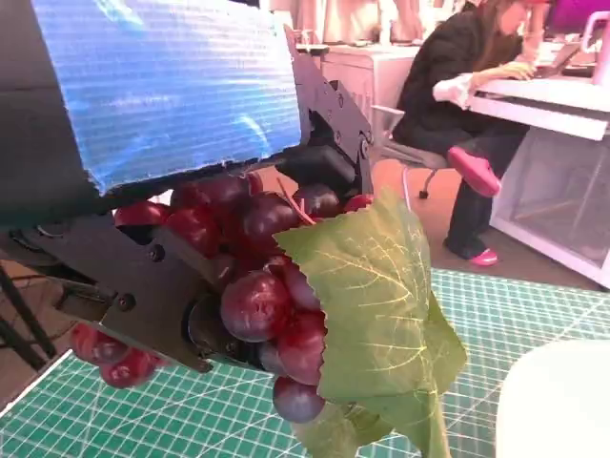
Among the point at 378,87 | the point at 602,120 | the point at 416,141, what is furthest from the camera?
the point at 378,87

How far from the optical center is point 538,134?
1696 mm

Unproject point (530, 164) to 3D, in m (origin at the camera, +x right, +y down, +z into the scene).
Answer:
(1.089, -0.321, 1.781)

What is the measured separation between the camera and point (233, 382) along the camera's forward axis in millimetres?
267

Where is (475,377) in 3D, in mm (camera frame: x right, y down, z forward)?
(127, 108, 274)

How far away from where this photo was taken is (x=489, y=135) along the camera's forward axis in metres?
1.490

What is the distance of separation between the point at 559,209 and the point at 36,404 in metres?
2.004

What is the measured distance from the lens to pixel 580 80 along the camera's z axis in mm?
1378

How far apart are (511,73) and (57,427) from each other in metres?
1.797

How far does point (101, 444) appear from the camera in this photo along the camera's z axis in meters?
0.227

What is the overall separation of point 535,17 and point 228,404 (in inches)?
79.07

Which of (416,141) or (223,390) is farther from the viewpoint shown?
(416,141)

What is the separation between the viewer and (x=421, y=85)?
1.621 meters

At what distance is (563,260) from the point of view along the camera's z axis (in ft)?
5.555

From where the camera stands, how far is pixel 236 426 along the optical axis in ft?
0.773

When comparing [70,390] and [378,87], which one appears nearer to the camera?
[70,390]

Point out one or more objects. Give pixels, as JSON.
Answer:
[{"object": "green leaf", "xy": [376, 305]}]

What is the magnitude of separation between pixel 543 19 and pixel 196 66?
2.054m
